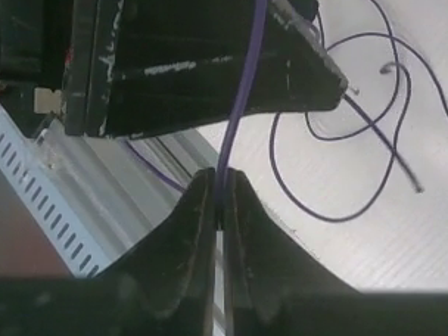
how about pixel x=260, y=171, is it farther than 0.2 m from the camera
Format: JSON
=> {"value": true}
